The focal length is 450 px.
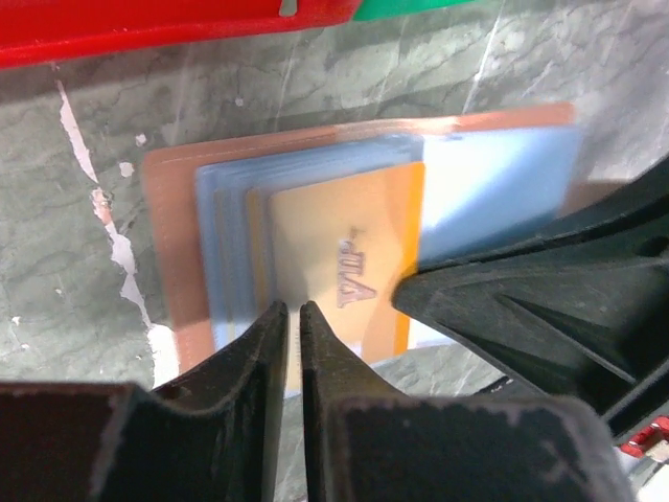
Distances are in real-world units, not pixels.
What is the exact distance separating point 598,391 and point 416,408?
0.154 m

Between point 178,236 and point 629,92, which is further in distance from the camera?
point 629,92

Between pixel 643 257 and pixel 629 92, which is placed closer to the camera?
pixel 643 257

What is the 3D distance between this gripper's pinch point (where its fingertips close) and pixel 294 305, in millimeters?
6

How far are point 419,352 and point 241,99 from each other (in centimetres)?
15.9

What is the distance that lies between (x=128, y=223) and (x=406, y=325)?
11.1cm

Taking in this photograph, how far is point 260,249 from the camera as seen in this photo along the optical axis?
14.1 cm

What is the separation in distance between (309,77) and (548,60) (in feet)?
0.357

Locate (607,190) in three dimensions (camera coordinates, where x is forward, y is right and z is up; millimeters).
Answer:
(258, 152, 33)

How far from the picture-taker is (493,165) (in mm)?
166

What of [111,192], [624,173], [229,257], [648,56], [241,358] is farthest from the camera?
[624,173]

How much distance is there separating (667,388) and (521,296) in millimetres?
48

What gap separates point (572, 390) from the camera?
162 millimetres

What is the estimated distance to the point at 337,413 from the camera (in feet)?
0.117

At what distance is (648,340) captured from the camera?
0.147m

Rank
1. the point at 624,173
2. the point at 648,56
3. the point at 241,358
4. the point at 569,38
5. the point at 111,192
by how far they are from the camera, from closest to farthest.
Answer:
the point at 241,358
the point at 111,192
the point at 569,38
the point at 648,56
the point at 624,173

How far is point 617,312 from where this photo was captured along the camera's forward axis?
0.494 ft

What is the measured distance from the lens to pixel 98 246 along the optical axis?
12.2 centimetres

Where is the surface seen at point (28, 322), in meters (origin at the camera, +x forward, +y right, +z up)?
(0.121, -0.086, -0.020)

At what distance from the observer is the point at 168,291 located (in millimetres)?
140

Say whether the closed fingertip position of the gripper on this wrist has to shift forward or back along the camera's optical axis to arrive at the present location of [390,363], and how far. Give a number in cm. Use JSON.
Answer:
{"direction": "forward", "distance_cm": 7.5}

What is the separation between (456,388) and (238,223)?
19.2 cm

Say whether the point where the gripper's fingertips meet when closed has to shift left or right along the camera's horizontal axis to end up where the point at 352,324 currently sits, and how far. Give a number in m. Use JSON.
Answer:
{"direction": "right", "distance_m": 0.021}

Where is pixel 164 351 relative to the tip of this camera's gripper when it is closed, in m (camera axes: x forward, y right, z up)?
(0.001, -0.044, -0.016)

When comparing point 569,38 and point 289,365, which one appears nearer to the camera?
point 289,365

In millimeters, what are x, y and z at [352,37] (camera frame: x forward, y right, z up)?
(135, 5, 64)

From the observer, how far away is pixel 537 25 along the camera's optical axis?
173 mm
